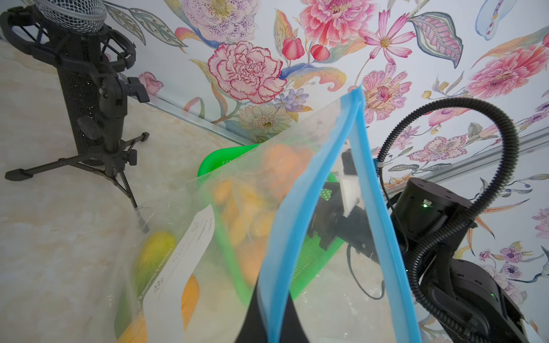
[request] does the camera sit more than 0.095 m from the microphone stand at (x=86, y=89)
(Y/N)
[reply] Y.
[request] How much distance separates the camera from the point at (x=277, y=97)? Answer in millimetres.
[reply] Around 447 mm.
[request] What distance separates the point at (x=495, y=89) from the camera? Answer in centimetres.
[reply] Around 44.1 cm.
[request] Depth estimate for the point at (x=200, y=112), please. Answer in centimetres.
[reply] Around 48.0 cm.
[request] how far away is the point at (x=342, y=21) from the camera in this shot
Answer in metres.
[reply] Around 0.328 m.
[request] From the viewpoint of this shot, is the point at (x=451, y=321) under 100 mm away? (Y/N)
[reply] N.
